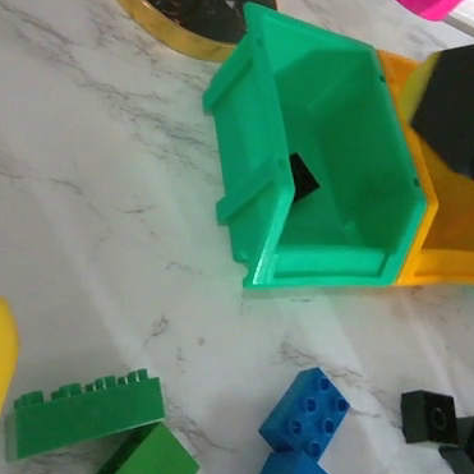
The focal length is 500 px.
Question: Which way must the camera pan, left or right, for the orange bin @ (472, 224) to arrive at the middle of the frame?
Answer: right

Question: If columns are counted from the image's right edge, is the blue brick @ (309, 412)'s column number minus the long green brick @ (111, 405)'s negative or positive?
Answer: negative

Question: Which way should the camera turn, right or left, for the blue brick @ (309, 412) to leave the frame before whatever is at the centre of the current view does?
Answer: left

